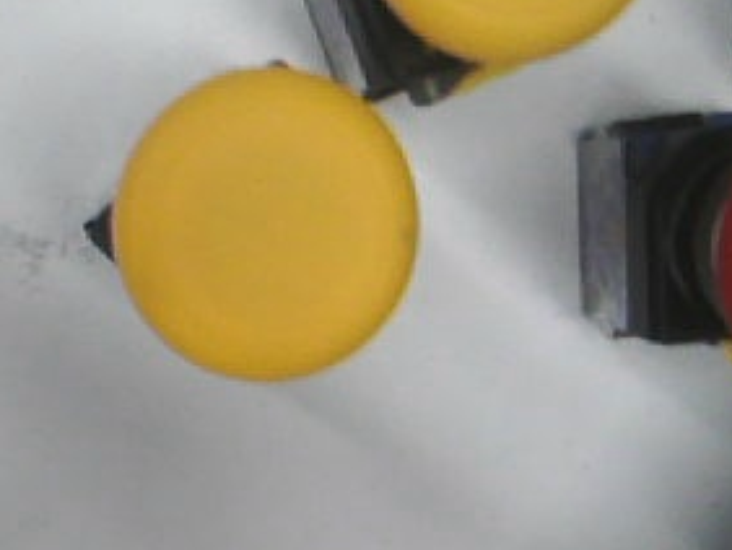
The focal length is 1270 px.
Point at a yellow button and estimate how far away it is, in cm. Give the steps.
Location: (268, 219)
Endpoints: (266, 71), (266, 377)
Apparent size = 377 - 71 = 306 px
Actual size ≈ 3.7 cm
Depth = focal length · actual size / apparent size = 1270 · 3.7 / 306 = 15.4 cm
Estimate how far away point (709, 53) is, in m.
0.23
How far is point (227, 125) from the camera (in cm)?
15.4
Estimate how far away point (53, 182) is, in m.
0.23
